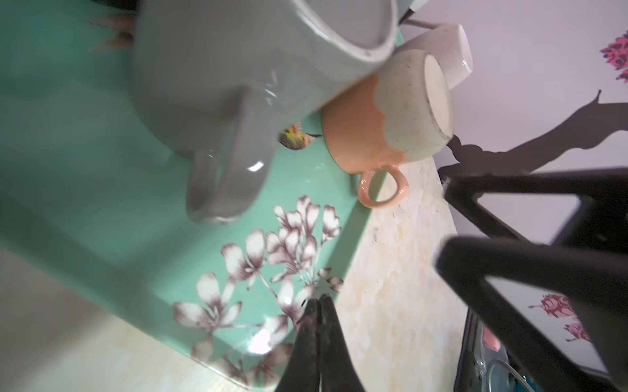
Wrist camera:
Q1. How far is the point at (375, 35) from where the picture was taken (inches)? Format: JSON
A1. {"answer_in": 2.9}

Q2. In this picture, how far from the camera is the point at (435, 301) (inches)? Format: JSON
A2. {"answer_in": 13.6}

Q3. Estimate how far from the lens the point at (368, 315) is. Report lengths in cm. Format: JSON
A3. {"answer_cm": 23.1}

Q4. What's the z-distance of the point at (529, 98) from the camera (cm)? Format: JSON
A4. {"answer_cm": 36.8}

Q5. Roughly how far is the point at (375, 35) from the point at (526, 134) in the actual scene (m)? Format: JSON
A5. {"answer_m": 0.476}

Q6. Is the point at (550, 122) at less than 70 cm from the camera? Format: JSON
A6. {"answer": true}

